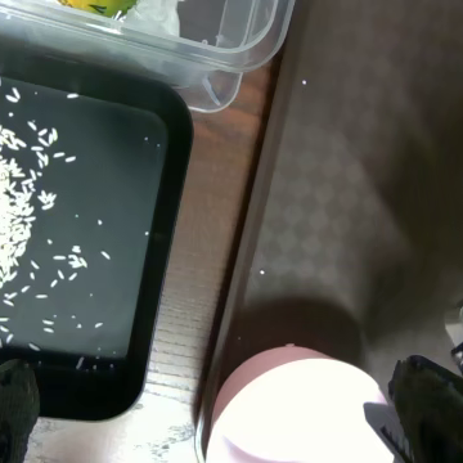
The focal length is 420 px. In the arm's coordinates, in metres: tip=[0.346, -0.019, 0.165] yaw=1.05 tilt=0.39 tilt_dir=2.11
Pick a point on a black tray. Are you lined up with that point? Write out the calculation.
Black tray: at (125, 126)
Where the gripper would land: (157, 255)
Gap right in the image: about -0.019 m
Gap up in the image: about 0.078 m
Image right, in the arm's axes = (cos(yaw), sin(yaw)) = (cos(1.05), sin(1.05)) = (0.498, 0.867)
Image up, in the arm's axes = (-sin(yaw), cos(yaw)) = (-0.867, 0.498)
Move = gap right * image right + gap up * image up = -0.019 * (0.498, 0.867) + 0.078 * (-0.867, 0.498) = (-0.077, 0.022) m
New position = tip + move = (0.346, -0.019) + (-0.077, 0.022) = (0.269, 0.003) m
Length of the move = sqrt((-0.077)^2 + 0.022^2) = 0.080 m
Lined up (within 0.02 m)? 0.080 >= 0.02, so no
